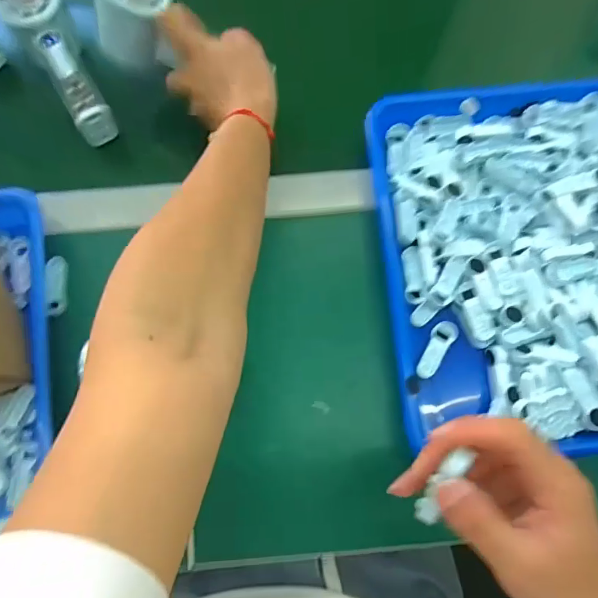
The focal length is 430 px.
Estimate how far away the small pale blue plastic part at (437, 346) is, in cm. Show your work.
Opposite edges: (451, 322), (418, 378)
Actual span ≈ 5.6 cm
Span in the image = √((451 - 418)² + (378 - 322)²) = 65 px
Depth = focal length · actual span / span in the image = 430 · 5.6 / 65 = 37.0 cm
